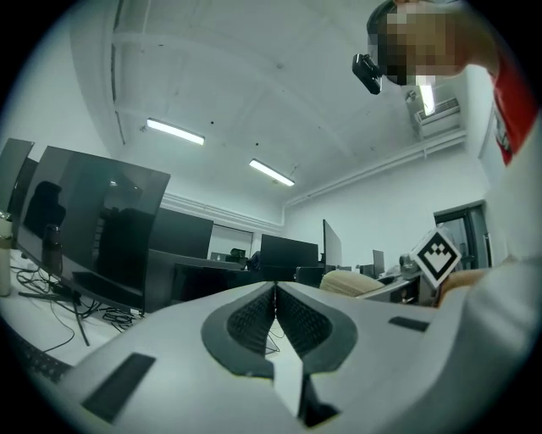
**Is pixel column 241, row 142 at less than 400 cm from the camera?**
yes

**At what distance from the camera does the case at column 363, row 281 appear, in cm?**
about 19 cm

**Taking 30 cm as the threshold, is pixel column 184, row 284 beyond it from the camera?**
yes

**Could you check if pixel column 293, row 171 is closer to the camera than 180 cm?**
no

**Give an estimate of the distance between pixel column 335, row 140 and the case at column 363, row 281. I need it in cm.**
about 298 cm

